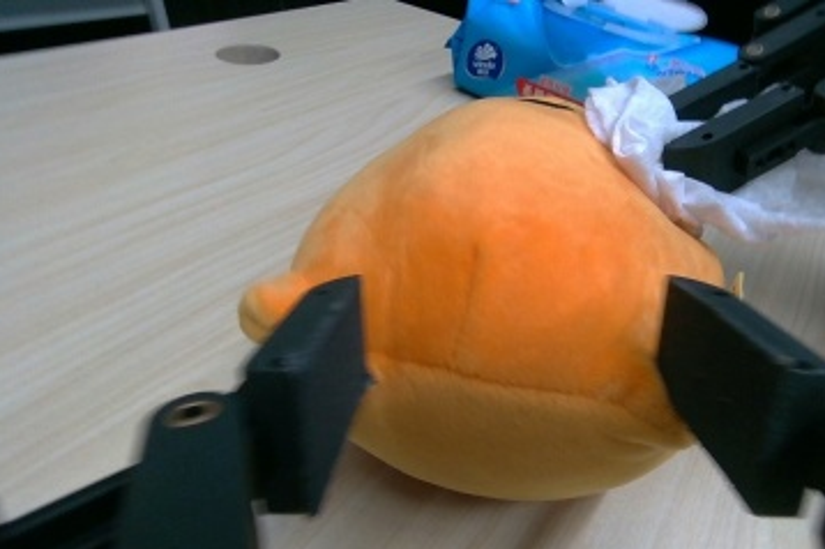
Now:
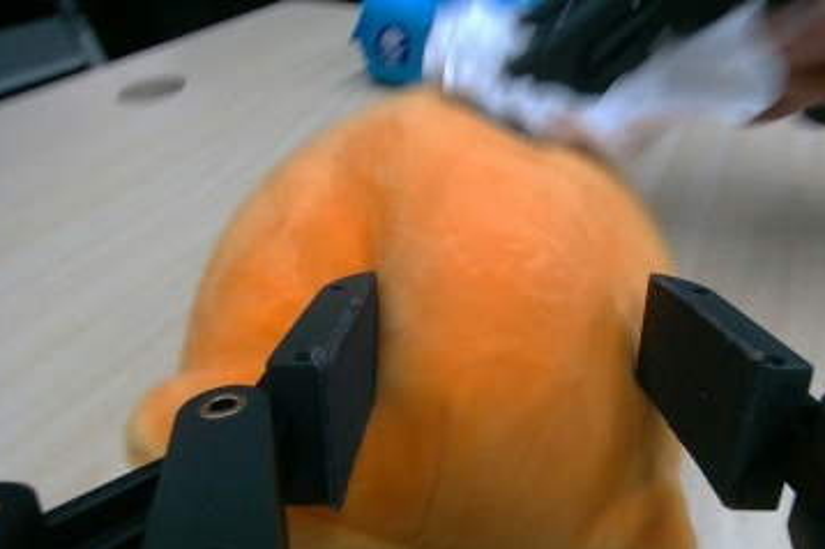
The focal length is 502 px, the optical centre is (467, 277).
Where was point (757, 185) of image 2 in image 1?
[804, 254]
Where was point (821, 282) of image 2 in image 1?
out of view
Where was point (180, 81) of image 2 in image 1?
[273, 54]
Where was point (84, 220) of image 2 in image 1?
[182, 164]
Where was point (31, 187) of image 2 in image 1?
[133, 125]
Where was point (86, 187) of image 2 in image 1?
[184, 134]
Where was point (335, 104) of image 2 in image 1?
[418, 104]
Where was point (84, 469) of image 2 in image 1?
[184, 386]
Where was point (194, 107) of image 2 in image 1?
[286, 80]
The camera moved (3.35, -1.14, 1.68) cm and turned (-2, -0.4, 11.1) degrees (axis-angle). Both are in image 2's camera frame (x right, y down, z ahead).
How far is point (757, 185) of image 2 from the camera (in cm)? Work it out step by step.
Match in image 1: (804, 254)
Lens distortion: small
Corrected for the turn = (804, 254) rotated by (2, 0.4, -11.1) degrees = (798, 171)
Disparity in x = 798 - 757 = 41 px
Pixels from centre = 798 - 467 = 331 px
Depth = (focal length * move right - pixels from centre * move ahead) / disparity = (502 * 3.35 - 331 * 1.68) / 41 = (1681.7 - 556.08) / 41 = 1125.62 / 41 = 27.5 cm
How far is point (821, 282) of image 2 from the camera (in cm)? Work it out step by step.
Match in image 1: out of view, so can't triangulate
Estimated depth ≈ 21.1 cm
